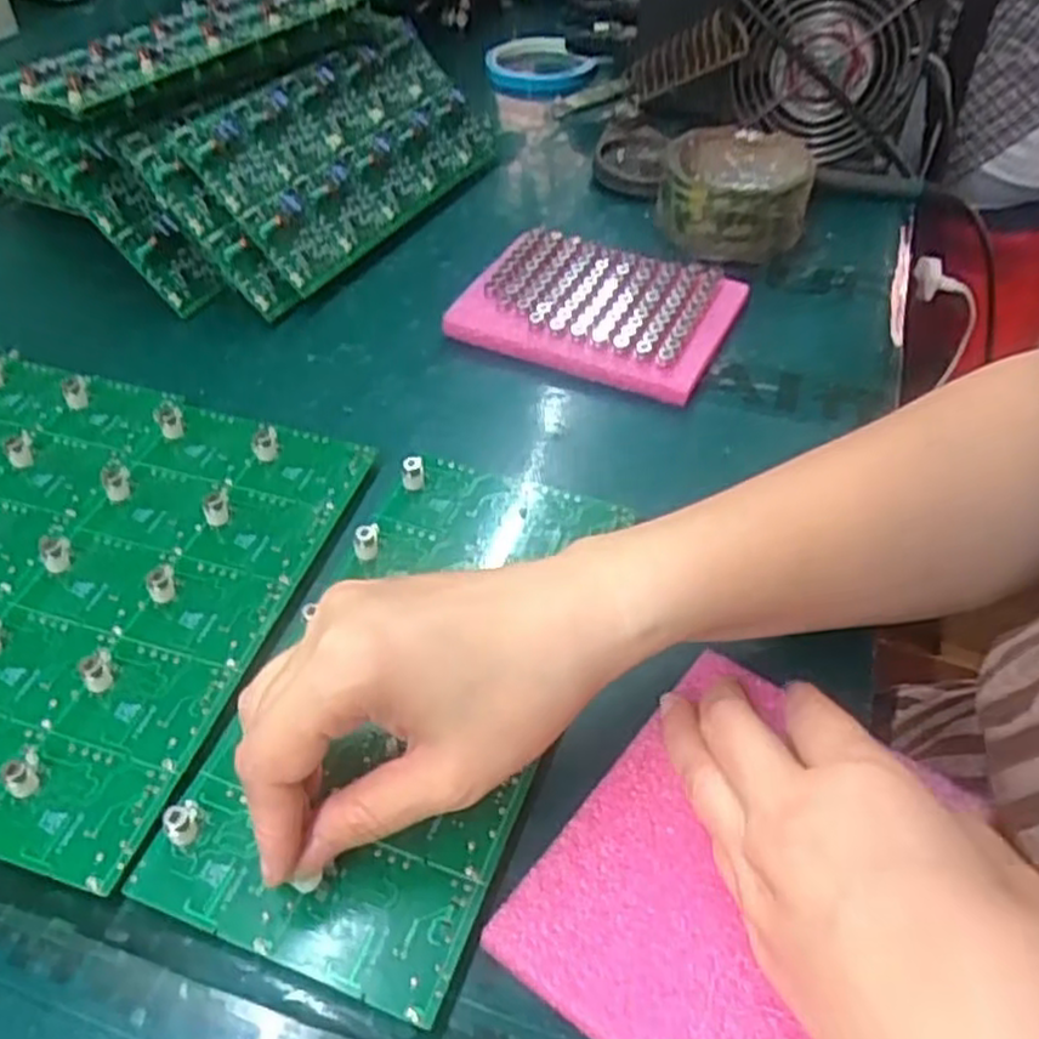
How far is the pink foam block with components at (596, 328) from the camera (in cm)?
48.4
